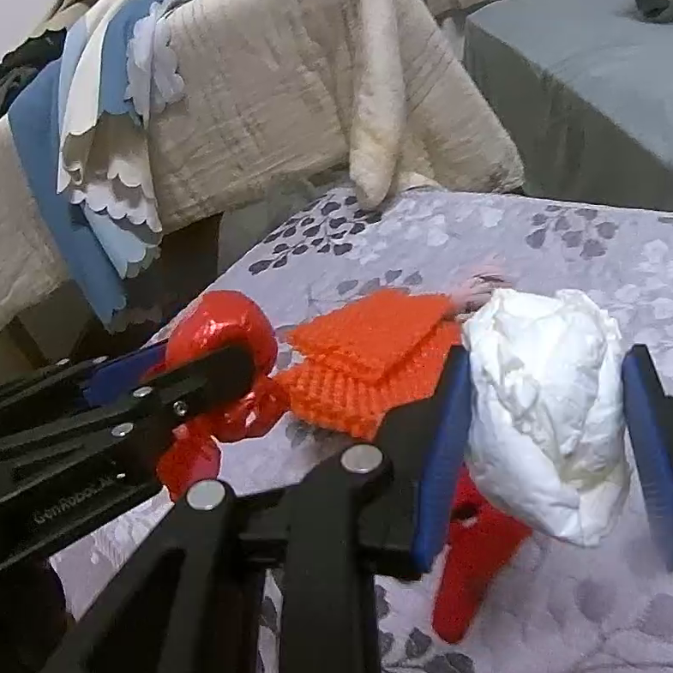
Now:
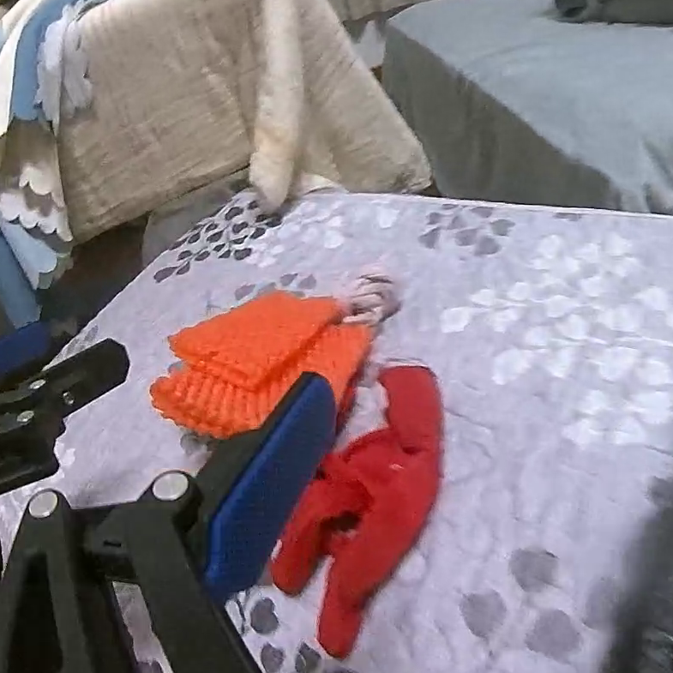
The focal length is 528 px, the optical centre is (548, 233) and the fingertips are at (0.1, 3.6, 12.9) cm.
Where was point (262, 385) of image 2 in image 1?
[383, 379]
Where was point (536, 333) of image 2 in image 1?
[645, 334]
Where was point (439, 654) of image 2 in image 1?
[551, 637]
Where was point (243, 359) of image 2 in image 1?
[364, 353]
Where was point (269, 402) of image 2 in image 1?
[392, 397]
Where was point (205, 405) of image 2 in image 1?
[328, 399]
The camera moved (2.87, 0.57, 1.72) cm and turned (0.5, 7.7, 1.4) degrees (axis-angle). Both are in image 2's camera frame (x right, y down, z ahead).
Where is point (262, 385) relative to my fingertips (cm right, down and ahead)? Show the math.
In image 1: (383, 379)
Lens distortion: too large to triangulate
Depth ≈ 25.4 cm
Right of the camera ≈ -15.9 cm
Down from the camera ≈ 8.4 cm
Offset = (right, down, depth) - fingertips = (-15.9, 8.4, 25.4) - (0.1, 3.6, 12.9) = (-16.0, 4.8, 12.5) cm
If I closed now, would that point be between the fingertips? no
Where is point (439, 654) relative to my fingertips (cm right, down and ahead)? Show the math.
In image 1: (551, 637)
Lens distortion: too large to triangulate
Depth ≈ 17.3 cm
Right of the camera ≈ -4.8 cm
Down from the camera ≈ 18.5 cm
Offset = (right, down, depth) - fingertips = (-4.8, 18.5, 17.3) - (0.1, 3.6, 12.9) = (-4.9, 14.9, 4.4) cm
If I closed now, would that point be between the fingertips? no
